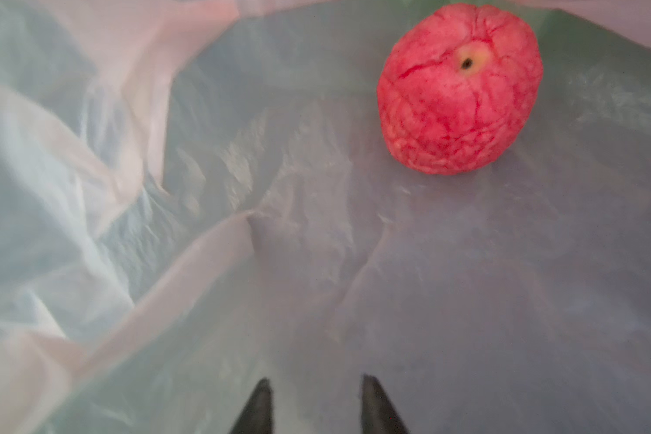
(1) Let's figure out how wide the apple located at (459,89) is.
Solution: Around 7.0 cm.
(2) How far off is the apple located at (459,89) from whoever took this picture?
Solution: Around 13.0 cm.
